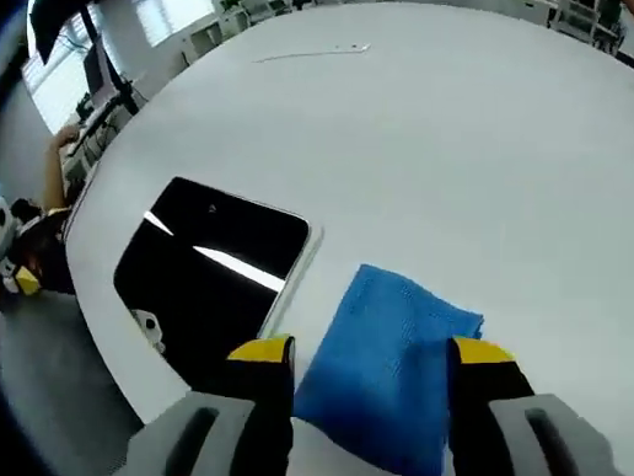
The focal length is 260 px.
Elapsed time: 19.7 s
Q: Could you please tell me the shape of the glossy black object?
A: It is roughly rectangular with rounded corners.
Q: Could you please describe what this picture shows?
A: A wide-angle view of a white table in an office-like room shows a glossy black rectangular object lying beside a blue cloth, with gripper fingers with yellow parts at the bottom edge.
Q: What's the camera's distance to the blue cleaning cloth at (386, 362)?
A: 4.3 inches
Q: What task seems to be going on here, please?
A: The gripper seems to be picking up or placing a folded blue cloth.
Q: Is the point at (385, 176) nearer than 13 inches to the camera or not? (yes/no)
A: yes
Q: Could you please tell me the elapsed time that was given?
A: 19.7 s
